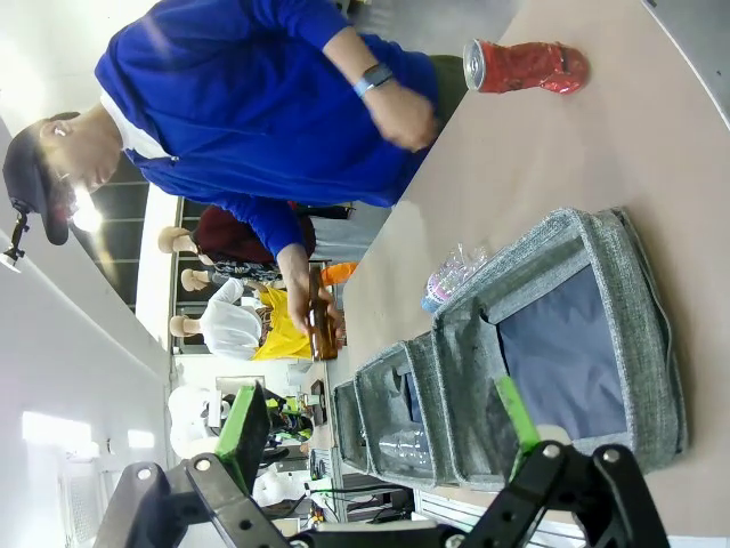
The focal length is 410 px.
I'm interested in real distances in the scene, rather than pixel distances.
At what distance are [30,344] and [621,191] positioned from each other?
114.99 inches

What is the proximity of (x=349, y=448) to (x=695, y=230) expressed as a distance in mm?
976

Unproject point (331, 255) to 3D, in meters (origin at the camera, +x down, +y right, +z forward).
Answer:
(-0.163, -0.207, 2.447)

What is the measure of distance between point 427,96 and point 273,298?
2.197 metres

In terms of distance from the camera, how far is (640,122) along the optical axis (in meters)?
0.285

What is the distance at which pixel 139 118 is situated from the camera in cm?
57.3

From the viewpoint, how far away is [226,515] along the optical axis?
75 millimetres

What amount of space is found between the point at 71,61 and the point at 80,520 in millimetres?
3986

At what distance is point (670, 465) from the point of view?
0.255m

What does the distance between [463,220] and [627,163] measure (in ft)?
1.006

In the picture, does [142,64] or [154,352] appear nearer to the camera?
[142,64]

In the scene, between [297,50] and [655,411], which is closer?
[655,411]

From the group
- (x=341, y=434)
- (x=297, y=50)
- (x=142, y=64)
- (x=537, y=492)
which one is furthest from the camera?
(x=341, y=434)

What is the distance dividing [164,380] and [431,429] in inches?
208.72

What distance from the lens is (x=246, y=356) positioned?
8.563 ft

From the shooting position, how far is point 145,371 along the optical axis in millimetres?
4226

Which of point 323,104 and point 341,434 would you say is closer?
point 323,104

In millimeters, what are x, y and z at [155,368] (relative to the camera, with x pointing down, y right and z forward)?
(1074, -2639, 4648)

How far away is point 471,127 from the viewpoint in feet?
1.832

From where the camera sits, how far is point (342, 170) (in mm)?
745

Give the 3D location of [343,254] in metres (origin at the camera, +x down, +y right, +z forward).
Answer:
(-0.169, -0.132, 2.442)

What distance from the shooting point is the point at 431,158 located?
0.693 meters

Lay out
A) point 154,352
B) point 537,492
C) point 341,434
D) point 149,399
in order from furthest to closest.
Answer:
point 154,352 > point 149,399 > point 341,434 > point 537,492
